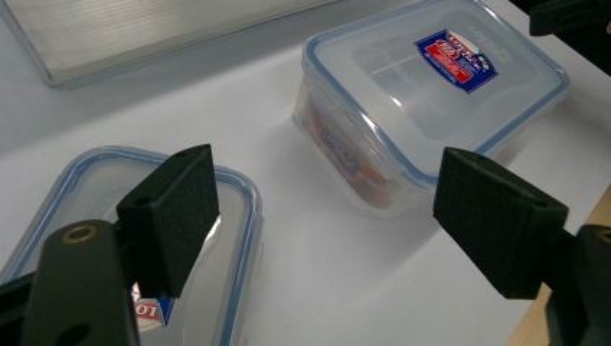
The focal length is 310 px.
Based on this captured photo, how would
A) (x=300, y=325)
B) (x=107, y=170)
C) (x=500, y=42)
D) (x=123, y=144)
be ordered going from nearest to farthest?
(x=107, y=170), (x=300, y=325), (x=123, y=144), (x=500, y=42)

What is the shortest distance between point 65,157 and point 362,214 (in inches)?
7.75

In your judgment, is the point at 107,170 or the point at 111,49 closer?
the point at 107,170

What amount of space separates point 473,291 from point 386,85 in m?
0.152

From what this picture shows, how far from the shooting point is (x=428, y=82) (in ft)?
0.650

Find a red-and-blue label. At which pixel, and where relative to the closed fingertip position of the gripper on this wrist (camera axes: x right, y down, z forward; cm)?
(457, 59), offset (9.6, -8.1, 10.6)

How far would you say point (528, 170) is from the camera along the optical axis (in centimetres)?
28.7

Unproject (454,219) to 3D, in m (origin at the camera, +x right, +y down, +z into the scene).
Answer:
(0.047, 0.015, 0.099)

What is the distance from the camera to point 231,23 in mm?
273

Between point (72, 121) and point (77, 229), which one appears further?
point (72, 121)

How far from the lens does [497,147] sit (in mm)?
194

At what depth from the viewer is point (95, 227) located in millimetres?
71

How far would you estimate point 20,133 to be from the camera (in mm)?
195

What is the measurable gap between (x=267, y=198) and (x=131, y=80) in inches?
5.41

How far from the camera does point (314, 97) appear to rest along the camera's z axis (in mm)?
202

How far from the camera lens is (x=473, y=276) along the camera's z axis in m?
0.219

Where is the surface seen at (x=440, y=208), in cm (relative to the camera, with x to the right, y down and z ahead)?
(4.6, 1.2, 10.6)

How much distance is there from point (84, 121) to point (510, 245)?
0.804ft
